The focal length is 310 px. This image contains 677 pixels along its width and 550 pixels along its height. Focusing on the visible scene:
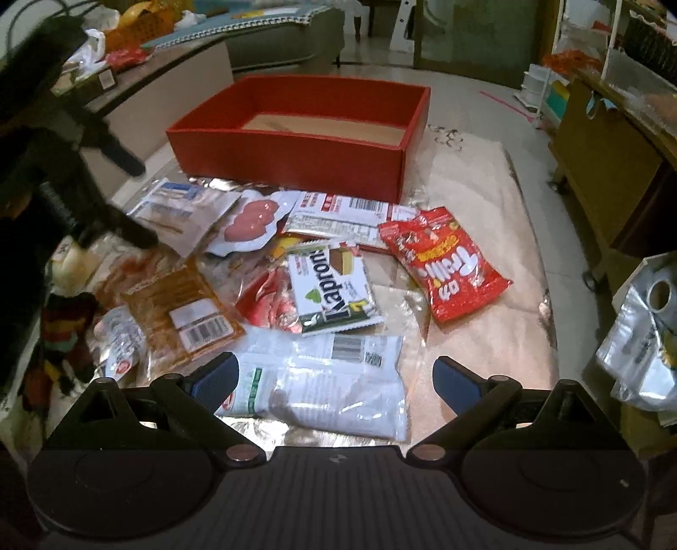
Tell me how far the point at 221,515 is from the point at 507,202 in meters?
0.372

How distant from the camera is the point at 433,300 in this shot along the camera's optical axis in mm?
229

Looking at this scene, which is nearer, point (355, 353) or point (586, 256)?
point (355, 353)

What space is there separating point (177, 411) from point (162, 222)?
10.95 inches

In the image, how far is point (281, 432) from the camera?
0.635 ft

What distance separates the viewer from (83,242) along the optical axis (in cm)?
14.9

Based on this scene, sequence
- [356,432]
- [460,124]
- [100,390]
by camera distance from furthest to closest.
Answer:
1. [460,124]
2. [356,432]
3. [100,390]

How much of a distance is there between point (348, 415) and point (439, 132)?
396 millimetres

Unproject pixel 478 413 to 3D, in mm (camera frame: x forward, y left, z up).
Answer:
(69, -35, -32)

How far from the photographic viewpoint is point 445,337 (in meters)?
0.230

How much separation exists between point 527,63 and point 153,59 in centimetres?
185.7

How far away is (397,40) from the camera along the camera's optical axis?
1.706 metres

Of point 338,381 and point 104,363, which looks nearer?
point 338,381

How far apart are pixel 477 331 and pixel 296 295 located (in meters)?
0.144

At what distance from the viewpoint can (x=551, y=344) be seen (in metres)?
0.218

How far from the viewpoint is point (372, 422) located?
7.08 inches

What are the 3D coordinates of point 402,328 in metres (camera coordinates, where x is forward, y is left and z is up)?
(0.234, -0.049, -0.031)

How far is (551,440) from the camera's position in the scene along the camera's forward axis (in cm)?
5.0

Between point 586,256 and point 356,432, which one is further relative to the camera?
point 586,256

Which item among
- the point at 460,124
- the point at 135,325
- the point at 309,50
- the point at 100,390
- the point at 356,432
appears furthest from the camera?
the point at 460,124

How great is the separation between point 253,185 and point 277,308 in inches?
6.62

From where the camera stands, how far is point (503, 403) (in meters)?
0.072

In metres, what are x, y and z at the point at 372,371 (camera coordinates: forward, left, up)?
(0.198, -0.023, -0.054)
